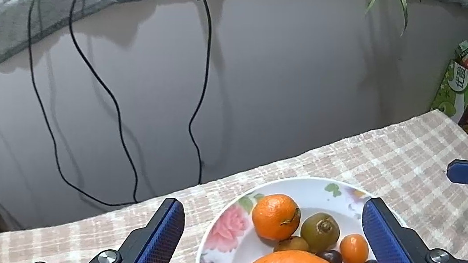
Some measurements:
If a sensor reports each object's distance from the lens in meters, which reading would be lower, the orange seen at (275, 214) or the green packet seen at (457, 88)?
The orange
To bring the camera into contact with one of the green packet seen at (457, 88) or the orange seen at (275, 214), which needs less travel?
The orange
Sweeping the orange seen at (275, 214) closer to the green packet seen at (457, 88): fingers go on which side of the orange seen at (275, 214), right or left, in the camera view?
Left
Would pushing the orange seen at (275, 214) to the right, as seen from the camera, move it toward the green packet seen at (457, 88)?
Yes
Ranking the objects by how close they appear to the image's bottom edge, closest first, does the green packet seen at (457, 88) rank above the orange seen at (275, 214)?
No
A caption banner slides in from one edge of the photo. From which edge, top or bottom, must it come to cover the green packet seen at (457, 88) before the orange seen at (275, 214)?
Top
